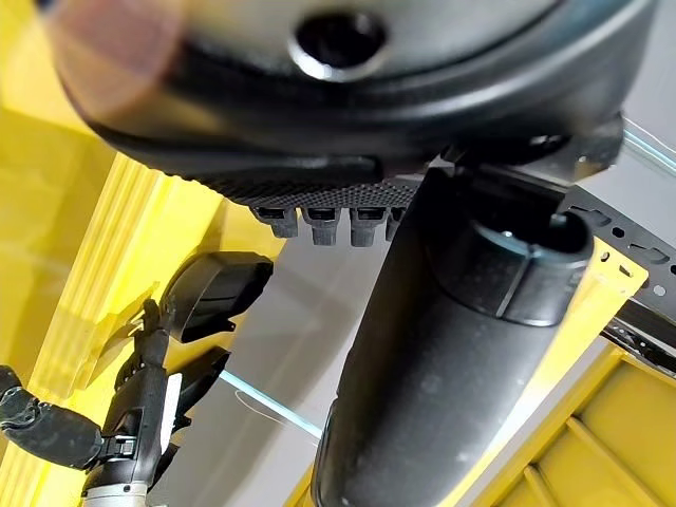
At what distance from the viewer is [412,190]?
9.1 centimetres

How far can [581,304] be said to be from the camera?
28.0 cm

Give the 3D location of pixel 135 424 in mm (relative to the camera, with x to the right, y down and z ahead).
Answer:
(-219, 157, 320)

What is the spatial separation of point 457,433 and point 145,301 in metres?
0.404

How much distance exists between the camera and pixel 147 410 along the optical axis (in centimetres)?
32.9

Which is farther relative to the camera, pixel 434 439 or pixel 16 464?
pixel 16 464

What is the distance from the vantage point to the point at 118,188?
0.288m

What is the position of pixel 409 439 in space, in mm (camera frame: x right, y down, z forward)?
(12, 37, 69)

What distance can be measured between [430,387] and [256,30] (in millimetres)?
63

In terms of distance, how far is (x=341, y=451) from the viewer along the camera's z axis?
0.260 feet

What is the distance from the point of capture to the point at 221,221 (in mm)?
430

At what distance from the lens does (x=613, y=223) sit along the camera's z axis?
0.880 feet

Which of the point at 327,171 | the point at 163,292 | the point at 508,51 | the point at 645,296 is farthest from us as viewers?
the point at 163,292

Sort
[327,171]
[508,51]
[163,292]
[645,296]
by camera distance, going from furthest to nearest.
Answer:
1. [163,292]
2. [645,296]
3. [327,171]
4. [508,51]

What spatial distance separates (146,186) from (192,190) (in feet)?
0.162

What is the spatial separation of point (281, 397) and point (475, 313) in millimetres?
848

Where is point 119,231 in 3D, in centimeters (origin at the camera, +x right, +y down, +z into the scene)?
(-21.8, -3.3, 29.8)

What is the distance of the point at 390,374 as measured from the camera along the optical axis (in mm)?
66

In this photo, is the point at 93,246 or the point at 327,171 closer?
the point at 327,171

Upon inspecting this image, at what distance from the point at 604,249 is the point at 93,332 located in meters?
0.484

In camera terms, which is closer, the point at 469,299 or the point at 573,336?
the point at 469,299

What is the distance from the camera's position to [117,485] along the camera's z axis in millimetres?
294

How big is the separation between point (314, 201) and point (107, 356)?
0.391 m
